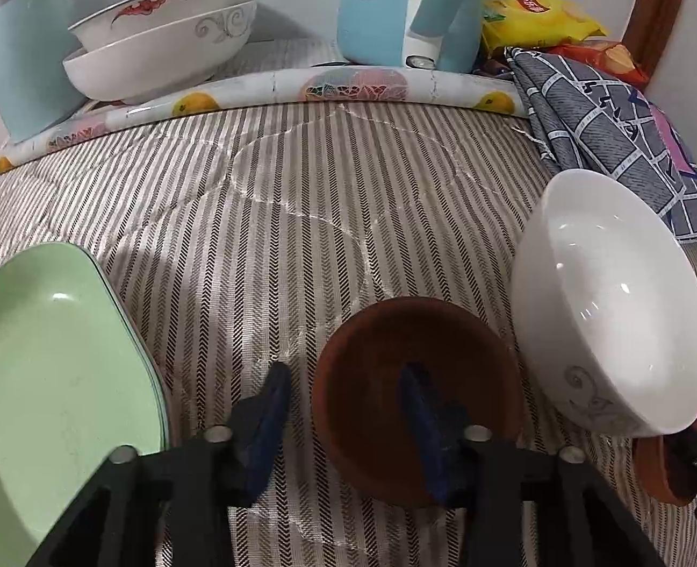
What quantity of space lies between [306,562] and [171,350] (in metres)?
0.104

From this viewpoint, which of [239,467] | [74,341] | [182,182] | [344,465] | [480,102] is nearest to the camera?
[239,467]

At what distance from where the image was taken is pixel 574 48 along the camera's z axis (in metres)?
0.235

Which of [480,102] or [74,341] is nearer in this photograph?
[74,341]

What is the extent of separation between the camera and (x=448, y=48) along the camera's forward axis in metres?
0.225

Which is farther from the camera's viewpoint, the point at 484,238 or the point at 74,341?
the point at 484,238

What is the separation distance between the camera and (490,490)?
0.183ft

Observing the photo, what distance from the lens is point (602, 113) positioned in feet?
0.535

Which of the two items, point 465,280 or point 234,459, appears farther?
point 465,280

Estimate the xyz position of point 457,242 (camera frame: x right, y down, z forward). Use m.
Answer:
(0.058, -0.022, 0.167)

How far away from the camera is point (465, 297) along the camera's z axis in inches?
5.96

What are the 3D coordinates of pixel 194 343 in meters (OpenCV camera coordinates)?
(-0.067, 0.026, 0.131)

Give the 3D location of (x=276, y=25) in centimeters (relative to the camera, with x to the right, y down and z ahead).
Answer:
(-8.8, -32.0, 30.9)

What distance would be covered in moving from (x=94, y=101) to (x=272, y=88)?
242 mm

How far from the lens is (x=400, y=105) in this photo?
0.237m

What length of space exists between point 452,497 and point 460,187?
0.176 meters

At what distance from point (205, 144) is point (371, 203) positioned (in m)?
0.125

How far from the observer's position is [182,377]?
122 mm

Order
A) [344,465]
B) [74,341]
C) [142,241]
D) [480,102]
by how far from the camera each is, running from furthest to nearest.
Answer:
[480,102] → [142,241] → [74,341] → [344,465]

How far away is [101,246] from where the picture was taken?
153 mm

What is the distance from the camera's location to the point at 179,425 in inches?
4.41

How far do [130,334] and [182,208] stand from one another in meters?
0.098

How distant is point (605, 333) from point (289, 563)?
184mm
